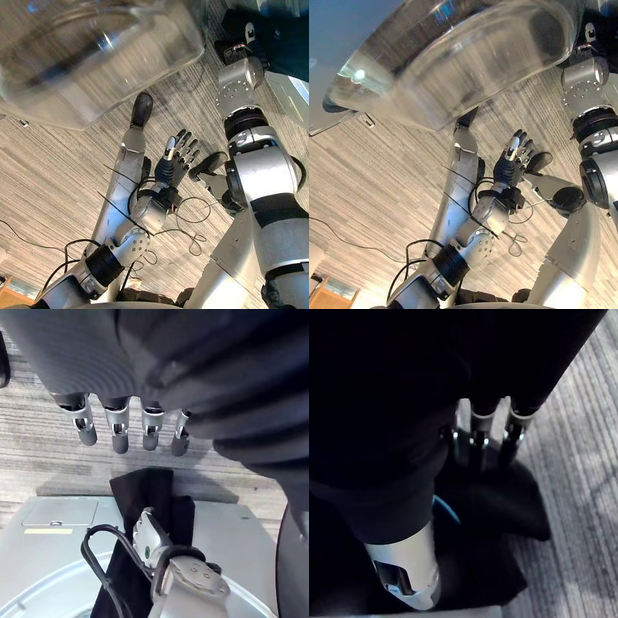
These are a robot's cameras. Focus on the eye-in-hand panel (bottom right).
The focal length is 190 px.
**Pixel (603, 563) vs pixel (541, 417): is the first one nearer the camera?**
yes

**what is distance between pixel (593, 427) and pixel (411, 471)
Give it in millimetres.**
264 mm

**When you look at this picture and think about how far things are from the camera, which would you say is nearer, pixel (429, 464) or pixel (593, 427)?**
pixel (429, 464)

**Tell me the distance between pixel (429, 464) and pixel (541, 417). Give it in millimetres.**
249 mm

